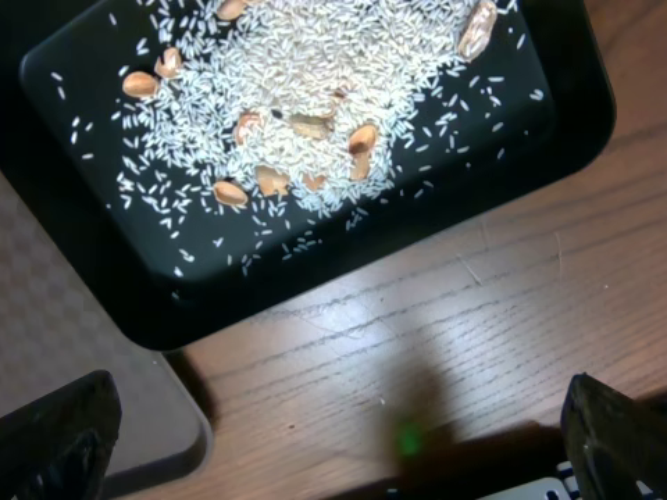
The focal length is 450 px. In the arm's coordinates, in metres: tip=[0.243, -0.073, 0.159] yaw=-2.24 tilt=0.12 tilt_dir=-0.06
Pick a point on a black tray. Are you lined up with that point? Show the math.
Black tray: at (167, 310)
Going straight down, the gripper lands at: (357, 212)
Gap right in the image ≈ -0.117 m
Gap up in the image ≈ -0.066 m
Image right, in the arm's axes = (cos(yaw), sin(yaw)) = (cos(-2.24), sin(-2.24)) = (-0.620, -0.784)
Image up, in the arm's axes = (-sin(yaw), cos(yaw)) = (0.784, -0.620)
Move = gap right · image right + gap up · image up = -0.117 · (-0.620, -0.784) + (-0.066) · (0.784, -0.620) = (0.021, 0.133) m
New position = tip + move = (0.243, -0.073) + (0.021, 0.133) = (0.264, 0.060) m
Distance to move = √(0.021² + 0.133²) = 0.135 m
Lined up (within 0.02 m)? 0.135 ≥ 0.02, so no
